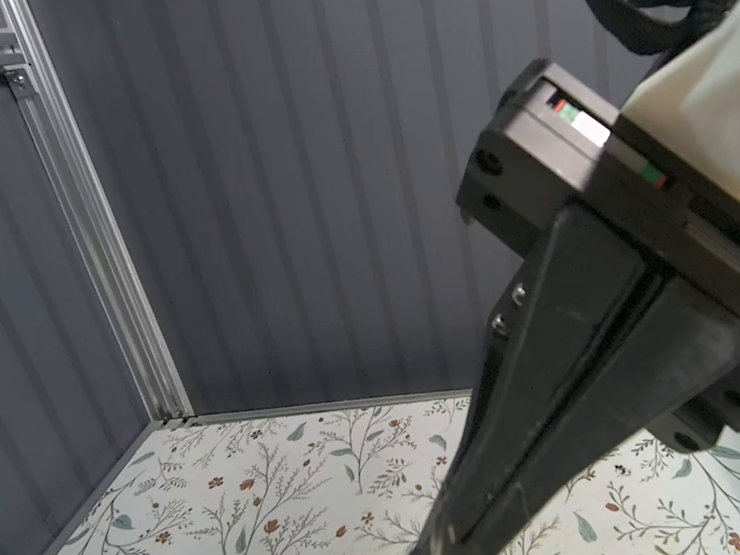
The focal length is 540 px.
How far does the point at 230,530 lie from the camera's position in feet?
1.82

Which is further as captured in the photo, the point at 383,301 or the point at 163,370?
the point at 163,370

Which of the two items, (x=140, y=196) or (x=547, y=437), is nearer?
(x=547, y=437)

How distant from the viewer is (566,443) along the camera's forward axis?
0.356ft

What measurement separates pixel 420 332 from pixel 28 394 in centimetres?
43.9

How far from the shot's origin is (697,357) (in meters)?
0.10

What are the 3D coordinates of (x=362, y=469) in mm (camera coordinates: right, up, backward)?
(-4, -189, -582)

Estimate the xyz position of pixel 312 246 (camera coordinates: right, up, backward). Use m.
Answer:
(-0.067, 0.037, -0.687)

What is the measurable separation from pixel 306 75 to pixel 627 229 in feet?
1.79

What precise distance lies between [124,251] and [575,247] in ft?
2.37

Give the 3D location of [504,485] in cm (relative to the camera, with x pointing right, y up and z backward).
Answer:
(2.8, -4.0, -11.0)

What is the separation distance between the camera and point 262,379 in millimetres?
787

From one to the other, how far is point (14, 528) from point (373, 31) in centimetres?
60.2

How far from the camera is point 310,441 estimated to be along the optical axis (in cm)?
64.4

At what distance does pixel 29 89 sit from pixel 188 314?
0.30 meters

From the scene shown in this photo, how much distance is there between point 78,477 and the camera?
2.239 feet

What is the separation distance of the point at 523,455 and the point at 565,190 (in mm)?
54

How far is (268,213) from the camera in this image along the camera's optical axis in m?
0.68

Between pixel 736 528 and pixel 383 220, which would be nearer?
pixel 736 528

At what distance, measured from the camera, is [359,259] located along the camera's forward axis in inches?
26.77

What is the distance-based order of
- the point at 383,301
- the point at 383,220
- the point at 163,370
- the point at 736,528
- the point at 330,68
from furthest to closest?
the point at 163,370 → the point at 383,301 → the point at 383,220 → the point at 330,68 → the point at 736,528

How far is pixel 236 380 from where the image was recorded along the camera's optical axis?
79.7 centimetres

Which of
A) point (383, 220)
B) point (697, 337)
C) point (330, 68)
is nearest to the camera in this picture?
point (697, 337)
